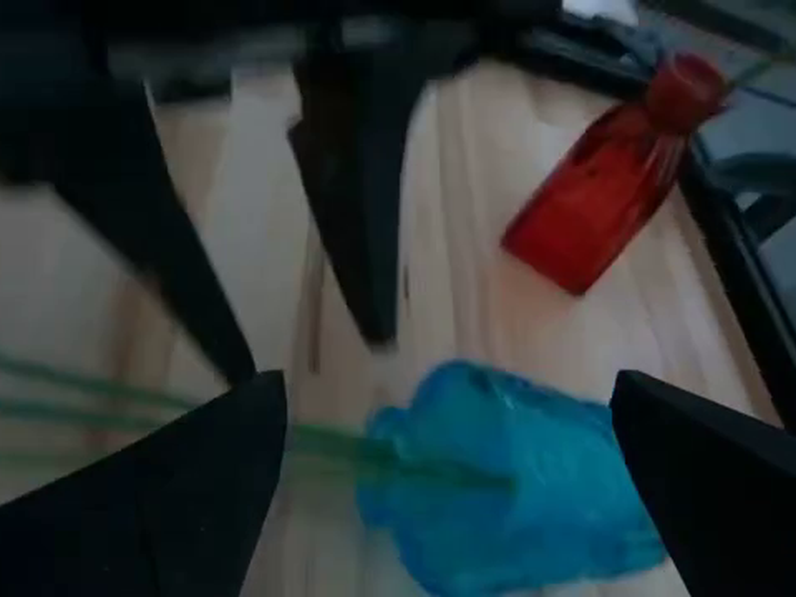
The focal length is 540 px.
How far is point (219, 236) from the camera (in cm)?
22.1
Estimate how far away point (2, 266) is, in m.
0.19
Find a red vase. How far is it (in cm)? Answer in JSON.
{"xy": [596, 199], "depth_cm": 24.0}
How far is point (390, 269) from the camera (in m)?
0.15
